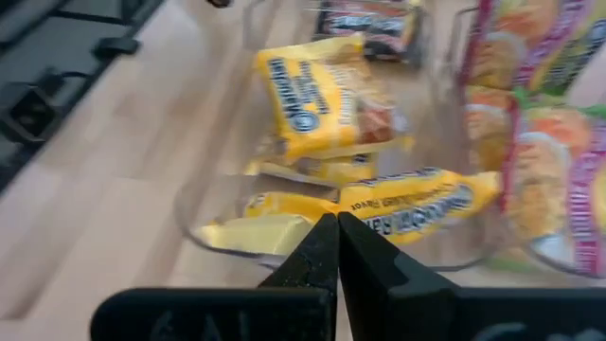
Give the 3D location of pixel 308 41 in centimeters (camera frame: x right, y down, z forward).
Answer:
(0.5, -18.2, 42.6)

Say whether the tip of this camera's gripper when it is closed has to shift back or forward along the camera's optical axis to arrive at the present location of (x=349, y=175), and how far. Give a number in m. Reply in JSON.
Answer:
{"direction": "forward", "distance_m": 0.159}

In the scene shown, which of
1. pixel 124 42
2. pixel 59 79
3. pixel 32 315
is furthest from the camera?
pixel 124 42

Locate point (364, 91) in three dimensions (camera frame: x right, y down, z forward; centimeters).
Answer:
(5.3, -7.1, 27.0)

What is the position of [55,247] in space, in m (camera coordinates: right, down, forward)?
(-0.207, 0.063, 0.252)

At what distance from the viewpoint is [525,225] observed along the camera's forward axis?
0.227 m

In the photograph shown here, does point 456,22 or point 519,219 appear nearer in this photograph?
point 519,219

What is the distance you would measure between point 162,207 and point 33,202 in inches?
4.66

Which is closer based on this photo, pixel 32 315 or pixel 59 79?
pixel 32 315

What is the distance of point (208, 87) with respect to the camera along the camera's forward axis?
0.368 m

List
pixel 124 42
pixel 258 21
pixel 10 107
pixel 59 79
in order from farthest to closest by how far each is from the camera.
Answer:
pixel 258 21, pixel 124 42, pixel 59 79, pixel 10 107

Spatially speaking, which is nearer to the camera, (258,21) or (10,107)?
(10,107)

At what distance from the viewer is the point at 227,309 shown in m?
0.035

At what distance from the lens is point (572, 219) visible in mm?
221

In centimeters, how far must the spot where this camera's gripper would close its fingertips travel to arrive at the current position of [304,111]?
15.9

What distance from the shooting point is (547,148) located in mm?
233

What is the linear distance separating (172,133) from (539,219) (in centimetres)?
33.9

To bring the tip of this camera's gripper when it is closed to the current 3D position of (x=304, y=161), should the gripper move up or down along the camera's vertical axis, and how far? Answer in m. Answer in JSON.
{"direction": "up", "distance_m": 0.028}

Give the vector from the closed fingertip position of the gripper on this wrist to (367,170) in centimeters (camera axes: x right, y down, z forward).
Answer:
(4.6, -2.0, 16.5)

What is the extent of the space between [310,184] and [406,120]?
14.1cm

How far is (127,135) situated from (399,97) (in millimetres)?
308

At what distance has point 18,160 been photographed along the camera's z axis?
30.0 centimetres

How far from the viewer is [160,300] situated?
3.5 centimetres

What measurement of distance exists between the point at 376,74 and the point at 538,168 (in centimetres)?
21.7

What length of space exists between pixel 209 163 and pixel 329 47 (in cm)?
17.0

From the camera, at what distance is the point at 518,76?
289mm

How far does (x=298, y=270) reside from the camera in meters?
0.065
